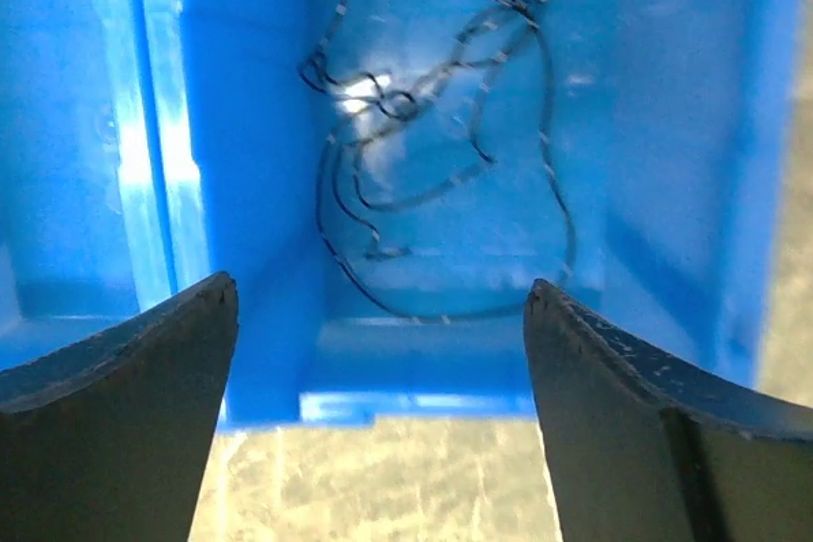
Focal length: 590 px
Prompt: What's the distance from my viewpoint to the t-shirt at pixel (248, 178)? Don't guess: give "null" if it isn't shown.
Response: null

